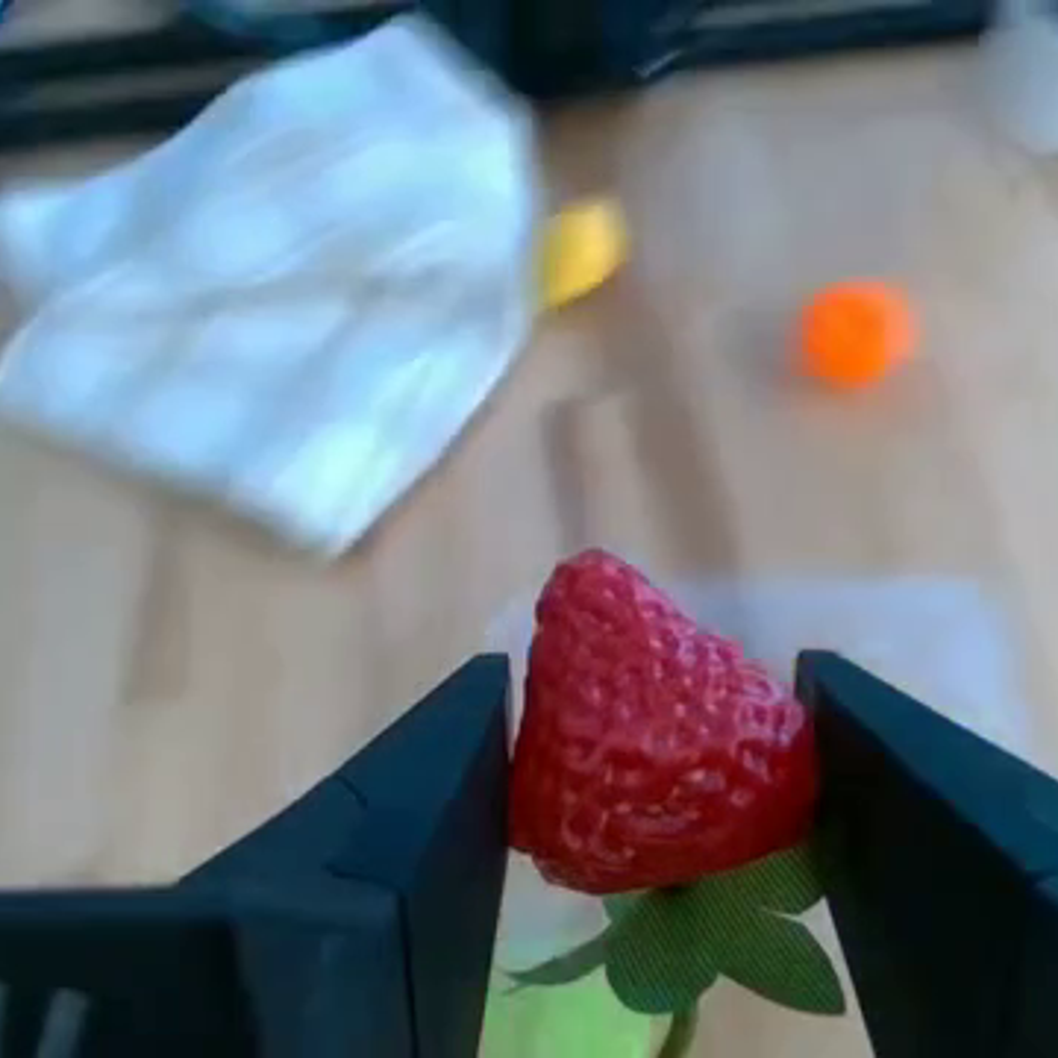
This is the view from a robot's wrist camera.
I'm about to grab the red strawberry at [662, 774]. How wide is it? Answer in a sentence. It measures about 0.028 m.
